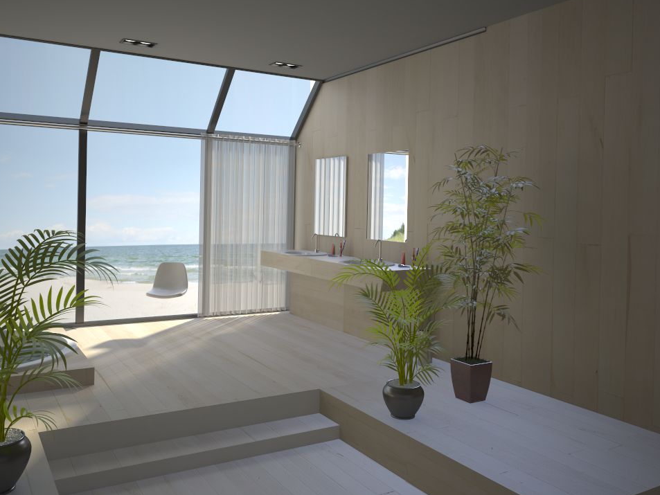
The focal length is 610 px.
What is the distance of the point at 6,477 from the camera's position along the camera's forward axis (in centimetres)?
271

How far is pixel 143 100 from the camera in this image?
53.4 feet

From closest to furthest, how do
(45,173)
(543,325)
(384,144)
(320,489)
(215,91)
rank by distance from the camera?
(320,489) < (543,325) < (384,144) < (45,173) < (215,91)

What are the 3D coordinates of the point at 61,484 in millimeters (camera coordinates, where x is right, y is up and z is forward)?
(-1423, -1254, 3314)

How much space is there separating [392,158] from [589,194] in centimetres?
219

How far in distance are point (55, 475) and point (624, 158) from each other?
3.80 meters

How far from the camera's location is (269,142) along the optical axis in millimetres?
7230

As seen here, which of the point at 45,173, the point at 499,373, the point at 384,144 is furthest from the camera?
the point at 45,173

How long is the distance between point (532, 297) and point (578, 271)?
0.44 m

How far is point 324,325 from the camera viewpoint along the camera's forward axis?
6.76 meters

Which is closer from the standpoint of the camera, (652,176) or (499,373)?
(652,176)

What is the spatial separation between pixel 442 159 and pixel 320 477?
2843 mm

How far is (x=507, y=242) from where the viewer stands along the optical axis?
155 inches

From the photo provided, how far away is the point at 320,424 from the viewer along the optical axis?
4.23 m

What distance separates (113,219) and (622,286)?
14.5m

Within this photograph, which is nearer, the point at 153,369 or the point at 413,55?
the point at 153,369

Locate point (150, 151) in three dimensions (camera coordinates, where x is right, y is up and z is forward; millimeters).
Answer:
(-4872, 2613, 16455)

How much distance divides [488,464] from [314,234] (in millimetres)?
3946

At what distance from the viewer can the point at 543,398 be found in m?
4.35

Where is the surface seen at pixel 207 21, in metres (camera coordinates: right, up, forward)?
(-0.97, 1.79, 4.75)

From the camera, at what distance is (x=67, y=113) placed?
15.6m

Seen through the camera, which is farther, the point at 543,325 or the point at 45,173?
the point at 45,173

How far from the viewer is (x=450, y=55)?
16.9 ft
